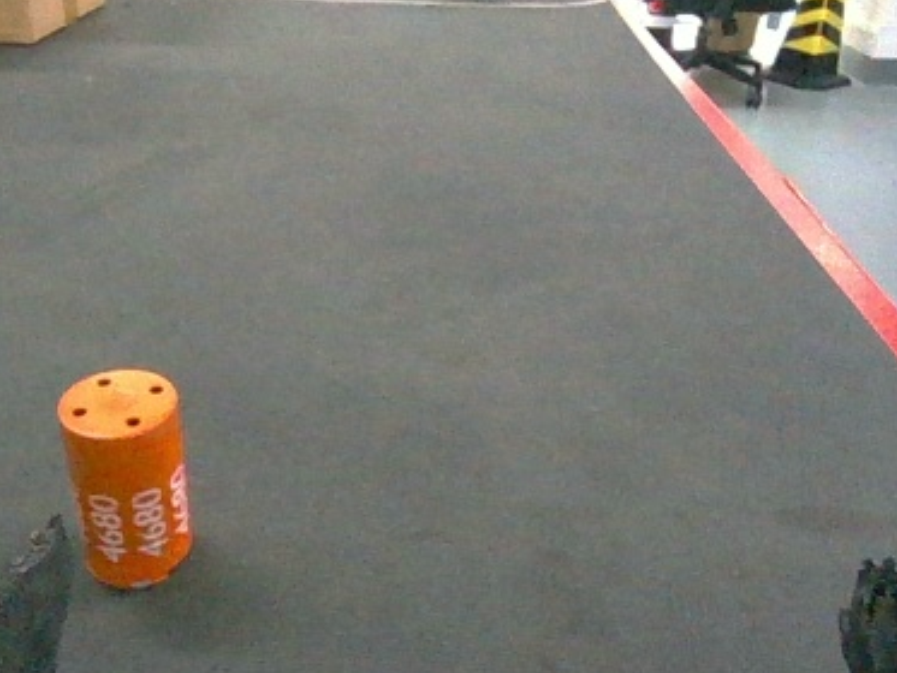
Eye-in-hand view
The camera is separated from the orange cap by 36.7 centimeters.
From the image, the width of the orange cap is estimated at 4.2 centimeters.
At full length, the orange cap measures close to 9.0 centimeters.
